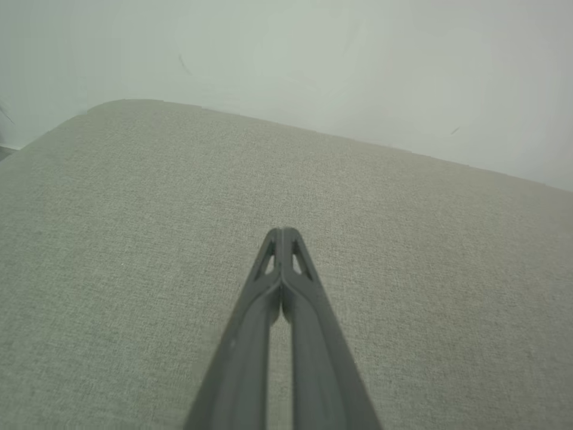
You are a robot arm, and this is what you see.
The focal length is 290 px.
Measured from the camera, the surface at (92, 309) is 17.4 centimetres away.
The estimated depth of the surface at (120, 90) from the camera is 57.7 centimetres.
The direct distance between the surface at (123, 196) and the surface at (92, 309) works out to 10.5 centimetres.
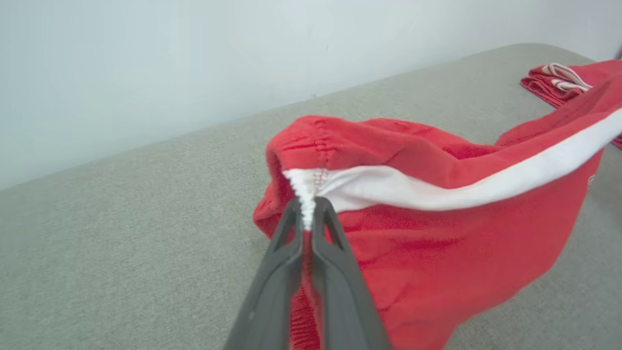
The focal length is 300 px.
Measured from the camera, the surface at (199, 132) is 36.8 centimetres away.
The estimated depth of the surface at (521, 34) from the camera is 77.0 centimetres.
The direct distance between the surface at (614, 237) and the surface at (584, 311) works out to 8.3 centimetres.
